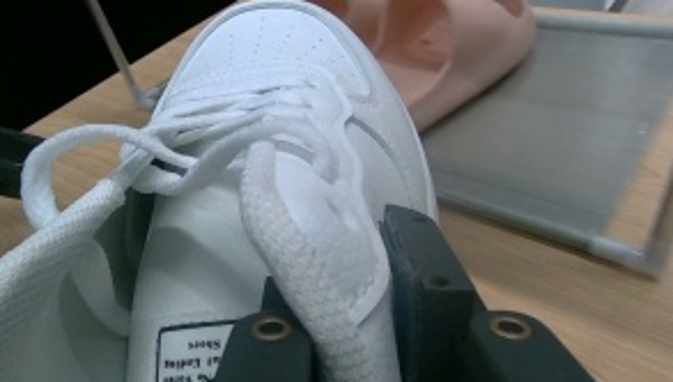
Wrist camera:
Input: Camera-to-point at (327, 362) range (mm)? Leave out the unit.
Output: 72
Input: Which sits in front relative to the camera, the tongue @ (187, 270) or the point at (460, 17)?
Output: tongue @ (187, 270)
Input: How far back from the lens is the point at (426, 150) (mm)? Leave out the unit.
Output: 374
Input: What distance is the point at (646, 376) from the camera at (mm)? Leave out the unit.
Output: 224
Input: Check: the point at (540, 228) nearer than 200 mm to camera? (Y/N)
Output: N
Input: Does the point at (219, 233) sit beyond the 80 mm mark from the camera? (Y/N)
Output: Y
